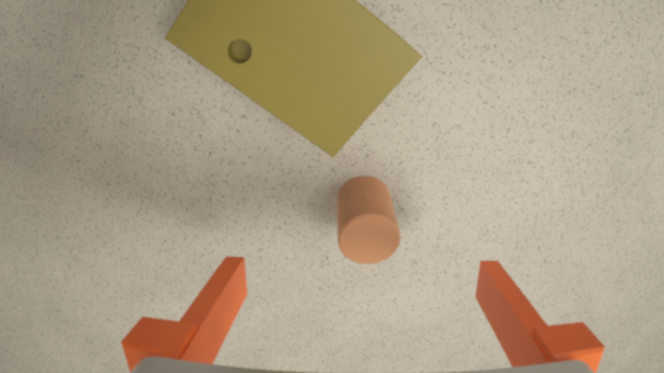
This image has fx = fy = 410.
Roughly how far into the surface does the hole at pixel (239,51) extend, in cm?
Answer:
0.7 cm
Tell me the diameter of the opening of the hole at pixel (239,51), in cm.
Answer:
0.9 cm
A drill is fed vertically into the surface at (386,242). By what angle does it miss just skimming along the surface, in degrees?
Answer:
90°
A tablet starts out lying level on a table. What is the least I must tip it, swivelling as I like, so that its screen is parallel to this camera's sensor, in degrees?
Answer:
29°
